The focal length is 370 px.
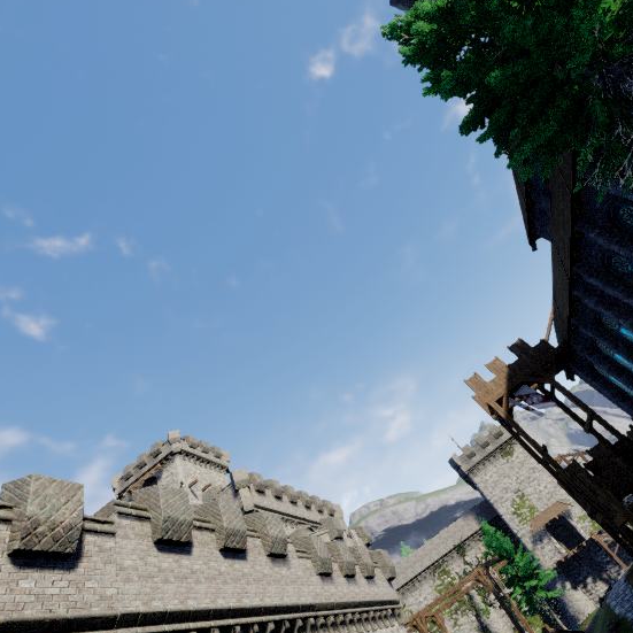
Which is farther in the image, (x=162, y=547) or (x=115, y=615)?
(x=162, y=547)

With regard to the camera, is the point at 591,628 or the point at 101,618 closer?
the point at 101,618

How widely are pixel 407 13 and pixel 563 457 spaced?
193 feet

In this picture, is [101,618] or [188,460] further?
[188,460]

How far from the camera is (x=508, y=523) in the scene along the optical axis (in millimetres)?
47342

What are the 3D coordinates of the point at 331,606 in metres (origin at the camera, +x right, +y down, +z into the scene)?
(0.73, 13.89, 16.75)

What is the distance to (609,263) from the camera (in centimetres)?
1711

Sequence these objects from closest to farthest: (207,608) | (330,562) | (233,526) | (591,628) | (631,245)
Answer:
(207,608)
(233,526)
(631,245)
(330,562)
(591,628)

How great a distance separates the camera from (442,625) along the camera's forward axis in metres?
30.3

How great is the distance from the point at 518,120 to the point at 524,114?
1.02 feet

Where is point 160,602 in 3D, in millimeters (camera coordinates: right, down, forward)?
(-4363, 8047, 9969)

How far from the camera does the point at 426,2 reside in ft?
35.9

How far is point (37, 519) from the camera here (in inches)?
335

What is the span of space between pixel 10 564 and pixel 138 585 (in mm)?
3275

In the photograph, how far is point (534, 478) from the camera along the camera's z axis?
160 feet

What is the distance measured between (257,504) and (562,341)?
2859 centimetres

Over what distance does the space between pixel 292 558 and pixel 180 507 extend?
24.2 feet

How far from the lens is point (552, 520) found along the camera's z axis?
4581 cm

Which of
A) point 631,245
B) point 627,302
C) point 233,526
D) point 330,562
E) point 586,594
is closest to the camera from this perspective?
point 233,526

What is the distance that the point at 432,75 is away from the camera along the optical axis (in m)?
11.3

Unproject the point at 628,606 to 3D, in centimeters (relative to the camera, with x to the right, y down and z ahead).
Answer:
(1452, 1350, 1586)

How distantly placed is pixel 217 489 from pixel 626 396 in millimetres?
33462

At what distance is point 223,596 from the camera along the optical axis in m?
11.9
